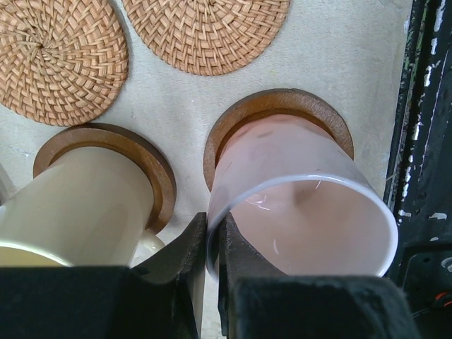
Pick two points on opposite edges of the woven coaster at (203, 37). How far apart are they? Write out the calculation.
Real size ≈ 8.0 cm
Edges: (141, 37), (274, 37)
Size in the image = 274 - 141 = 133 px
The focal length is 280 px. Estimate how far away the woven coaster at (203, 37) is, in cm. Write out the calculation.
Depth = focal length × real size / size in the image = 280 × 8.0 / 133 = 16.8 cm
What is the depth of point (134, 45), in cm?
17.1
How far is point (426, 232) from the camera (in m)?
0.239
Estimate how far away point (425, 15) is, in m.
0.161
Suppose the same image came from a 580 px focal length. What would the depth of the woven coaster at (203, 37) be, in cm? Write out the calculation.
Depth = focal length × real size / size in the image = 580 × 8.0 / 133 = 34.9 cm
